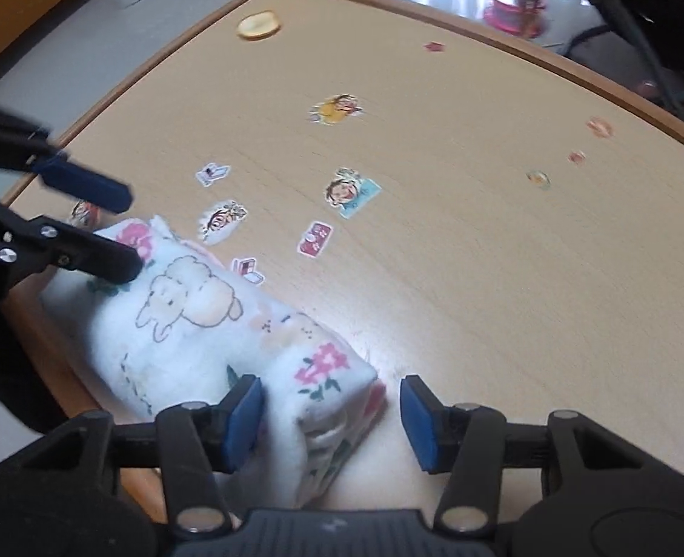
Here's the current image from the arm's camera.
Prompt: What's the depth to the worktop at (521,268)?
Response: 224 mm.

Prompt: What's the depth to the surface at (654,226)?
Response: 225 mm.

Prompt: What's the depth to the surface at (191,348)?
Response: 175 mm.

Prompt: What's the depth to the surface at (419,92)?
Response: 290 mm.

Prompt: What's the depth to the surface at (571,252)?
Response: 225 mm.

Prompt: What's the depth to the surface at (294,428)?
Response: 140 mm.

